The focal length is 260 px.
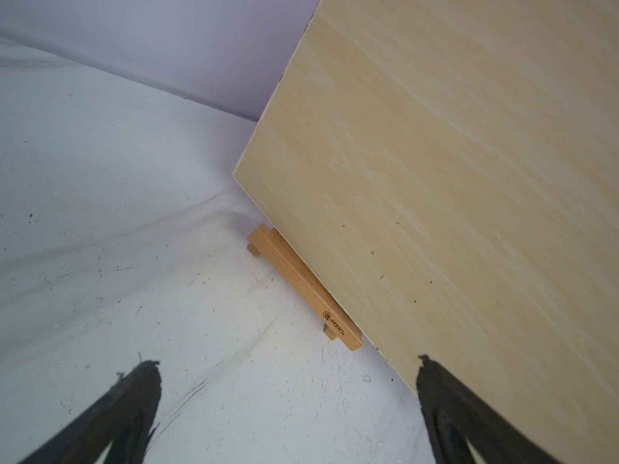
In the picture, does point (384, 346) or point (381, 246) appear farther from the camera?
point (384, 346)

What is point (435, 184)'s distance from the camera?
21.9 centimetres

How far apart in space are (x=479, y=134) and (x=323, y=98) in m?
0.127

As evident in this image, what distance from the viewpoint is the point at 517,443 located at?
65 mm

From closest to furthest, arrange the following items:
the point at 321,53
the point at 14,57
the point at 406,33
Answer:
the point at 406,33 < the point at 321,53 < the point at 14,57

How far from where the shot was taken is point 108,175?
293 millimetres

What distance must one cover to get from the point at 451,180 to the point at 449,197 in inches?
0.51

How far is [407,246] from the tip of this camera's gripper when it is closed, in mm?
184

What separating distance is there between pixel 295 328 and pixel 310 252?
0.362 feet

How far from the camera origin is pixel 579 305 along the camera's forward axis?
20.2cm

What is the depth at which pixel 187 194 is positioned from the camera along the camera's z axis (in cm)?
34.2

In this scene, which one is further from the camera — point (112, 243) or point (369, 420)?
point (369, 420)

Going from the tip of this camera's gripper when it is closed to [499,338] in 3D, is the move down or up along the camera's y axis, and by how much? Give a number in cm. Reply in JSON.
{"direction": "down", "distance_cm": 3.8}

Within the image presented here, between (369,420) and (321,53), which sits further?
(369,420)

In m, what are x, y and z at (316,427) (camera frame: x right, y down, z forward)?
(0.007, 0.219, 0.315)

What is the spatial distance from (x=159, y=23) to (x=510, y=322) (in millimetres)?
506

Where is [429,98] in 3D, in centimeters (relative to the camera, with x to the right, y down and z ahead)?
(9.0, -9.4, 20.1)

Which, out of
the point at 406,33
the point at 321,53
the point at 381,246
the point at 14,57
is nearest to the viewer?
the point at 406,33

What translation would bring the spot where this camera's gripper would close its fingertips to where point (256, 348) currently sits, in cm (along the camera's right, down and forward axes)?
(-5.9, 8.2, 21.6)

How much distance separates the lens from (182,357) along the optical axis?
262 mm

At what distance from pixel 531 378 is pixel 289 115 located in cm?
30.8

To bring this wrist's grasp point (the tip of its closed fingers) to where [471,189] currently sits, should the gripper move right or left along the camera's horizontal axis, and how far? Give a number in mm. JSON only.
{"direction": "right", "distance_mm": 130}

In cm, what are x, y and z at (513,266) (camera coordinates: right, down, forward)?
(15.9, 2.5, 21.4)

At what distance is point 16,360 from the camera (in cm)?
19.5

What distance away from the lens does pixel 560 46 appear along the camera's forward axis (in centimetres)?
16.4

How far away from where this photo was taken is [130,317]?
250 mm

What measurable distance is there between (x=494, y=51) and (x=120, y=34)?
0.429 meters
